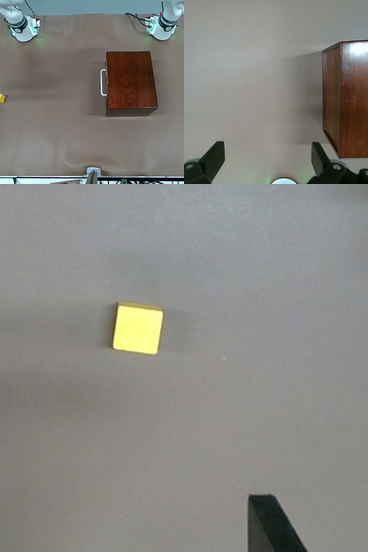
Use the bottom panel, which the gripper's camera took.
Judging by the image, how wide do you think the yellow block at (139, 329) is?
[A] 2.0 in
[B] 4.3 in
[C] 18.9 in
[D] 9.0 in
A

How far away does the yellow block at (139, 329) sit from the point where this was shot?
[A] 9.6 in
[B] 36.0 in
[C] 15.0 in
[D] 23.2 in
D

